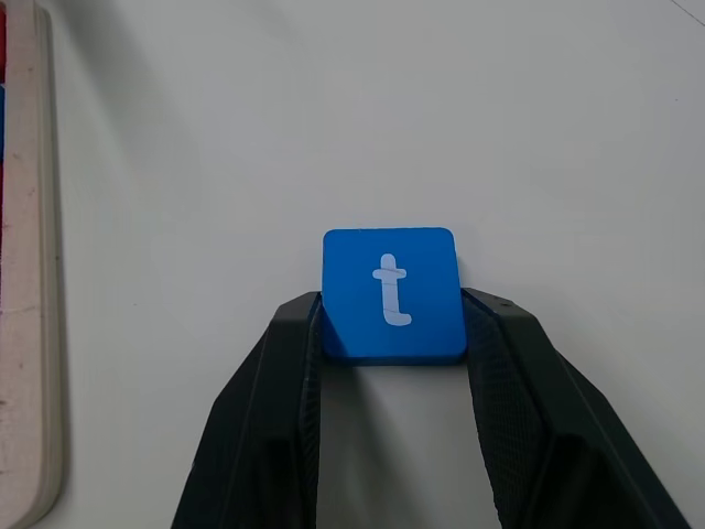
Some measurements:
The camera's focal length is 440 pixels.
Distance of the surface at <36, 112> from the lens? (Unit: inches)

5.3 in

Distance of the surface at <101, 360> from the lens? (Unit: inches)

4.0 in

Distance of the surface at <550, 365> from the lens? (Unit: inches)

2.6 in

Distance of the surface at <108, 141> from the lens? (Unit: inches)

5.4 in

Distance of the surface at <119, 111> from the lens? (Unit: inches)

5.6 in

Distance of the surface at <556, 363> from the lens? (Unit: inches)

2.6 in

